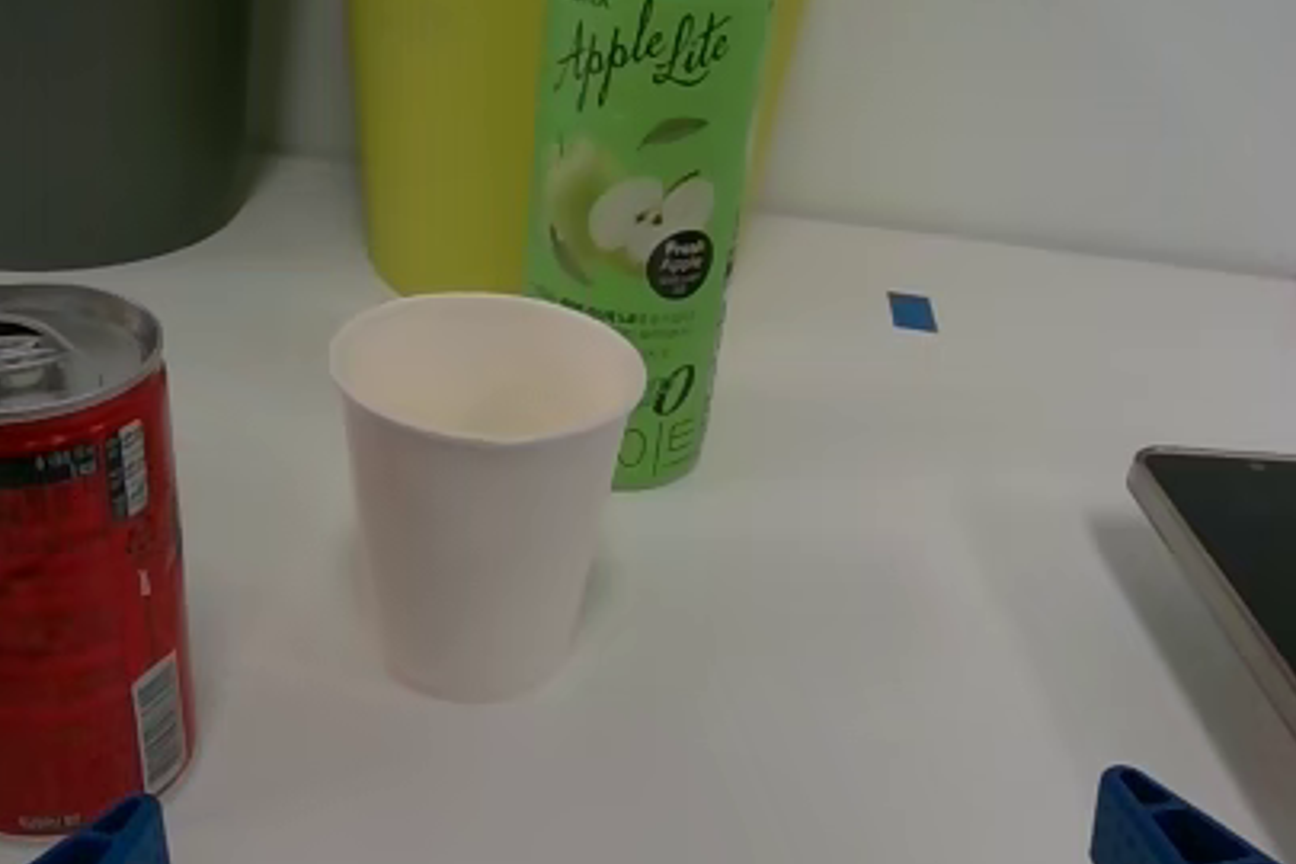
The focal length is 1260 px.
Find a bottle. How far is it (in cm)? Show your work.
Position in the image: (654, 14)
Endpoints: (539, 103), (748, 133)
Span in pixels = sqrt((748 - 539)**2 + (133 - 103)**2) = 211 px
Real span ~ 5.8 cm
Depth = focal length * real span / span in pixels = 1260 * 5.8 / 211 = 34.6 cm
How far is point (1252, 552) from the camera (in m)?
0.337
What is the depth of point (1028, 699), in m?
0.334
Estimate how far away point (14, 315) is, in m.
0.231
